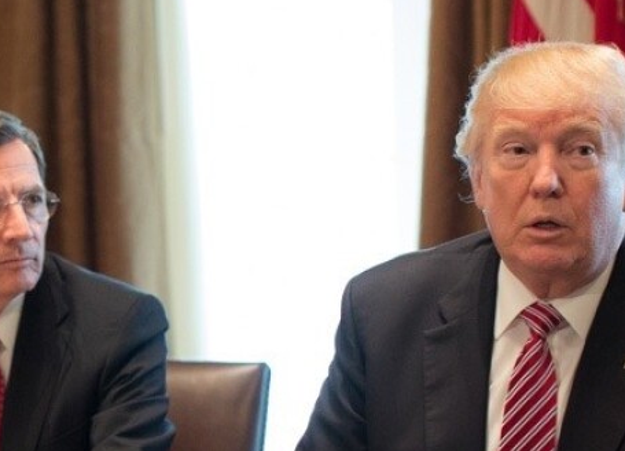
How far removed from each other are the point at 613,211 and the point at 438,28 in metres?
1.55

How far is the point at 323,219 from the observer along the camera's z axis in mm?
4608

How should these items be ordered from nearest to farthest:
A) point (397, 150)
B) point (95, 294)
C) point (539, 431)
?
point (539, 431), point (95, 294), point (397, 150)

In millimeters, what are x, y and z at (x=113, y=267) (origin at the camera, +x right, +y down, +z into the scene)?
(-543, 114, 4565)

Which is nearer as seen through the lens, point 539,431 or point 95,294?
point 539,431

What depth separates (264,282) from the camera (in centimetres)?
469

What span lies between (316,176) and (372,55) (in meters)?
0.36

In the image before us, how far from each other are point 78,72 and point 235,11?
473 millimetres

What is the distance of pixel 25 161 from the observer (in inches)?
129

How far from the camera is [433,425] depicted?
8.46 feet

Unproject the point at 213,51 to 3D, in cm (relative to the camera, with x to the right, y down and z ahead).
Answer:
(-28, -49, 474)

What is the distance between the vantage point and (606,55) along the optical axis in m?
2.65

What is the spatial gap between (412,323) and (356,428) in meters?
0.19

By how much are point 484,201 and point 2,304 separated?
1032 mm

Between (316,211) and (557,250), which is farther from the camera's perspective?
(316,211)

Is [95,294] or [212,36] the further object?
[212,36]

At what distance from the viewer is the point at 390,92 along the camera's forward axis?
4531mm

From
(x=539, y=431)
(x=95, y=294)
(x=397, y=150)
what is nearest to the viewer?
(x=539, y=431)

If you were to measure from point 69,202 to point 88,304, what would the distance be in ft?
4.68

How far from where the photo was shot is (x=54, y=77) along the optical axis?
4.69 meters

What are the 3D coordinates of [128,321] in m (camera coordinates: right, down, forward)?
(-0.35, 0.18, 3.15)

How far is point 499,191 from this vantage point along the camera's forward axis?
8.54 feet

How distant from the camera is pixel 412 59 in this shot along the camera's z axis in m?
4.44
